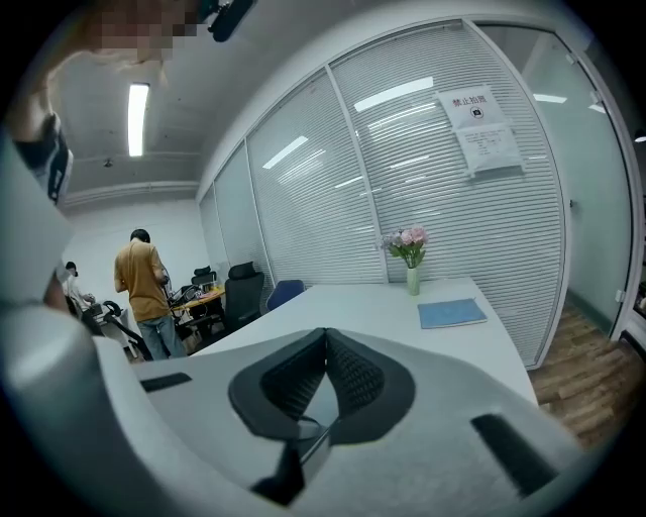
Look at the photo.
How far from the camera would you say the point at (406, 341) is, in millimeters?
about 374 mm
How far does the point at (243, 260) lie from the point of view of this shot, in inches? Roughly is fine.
about 70 in
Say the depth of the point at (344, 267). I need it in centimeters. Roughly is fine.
about 101 cm
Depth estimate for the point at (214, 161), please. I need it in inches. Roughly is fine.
about 72 in
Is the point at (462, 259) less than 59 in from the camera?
yes
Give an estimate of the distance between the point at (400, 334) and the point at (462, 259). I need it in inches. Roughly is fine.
about 21 in
